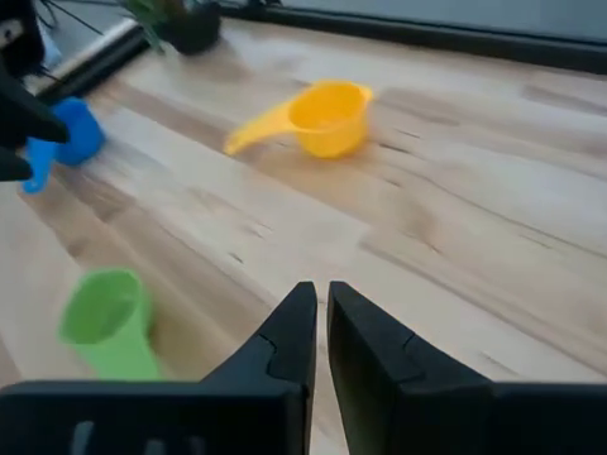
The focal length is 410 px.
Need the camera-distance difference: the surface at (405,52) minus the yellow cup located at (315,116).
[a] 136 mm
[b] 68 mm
b
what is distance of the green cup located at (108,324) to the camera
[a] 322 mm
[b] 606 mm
a
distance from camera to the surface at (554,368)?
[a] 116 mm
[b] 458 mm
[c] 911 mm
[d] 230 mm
d
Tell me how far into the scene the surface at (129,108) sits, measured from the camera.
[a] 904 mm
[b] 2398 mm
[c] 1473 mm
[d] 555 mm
d
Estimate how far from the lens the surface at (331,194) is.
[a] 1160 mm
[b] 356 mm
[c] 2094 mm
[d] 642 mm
b
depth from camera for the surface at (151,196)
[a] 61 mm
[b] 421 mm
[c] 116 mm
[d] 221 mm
b
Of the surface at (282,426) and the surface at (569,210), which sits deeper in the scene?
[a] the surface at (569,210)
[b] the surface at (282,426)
a
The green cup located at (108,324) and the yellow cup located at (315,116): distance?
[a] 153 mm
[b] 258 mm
b
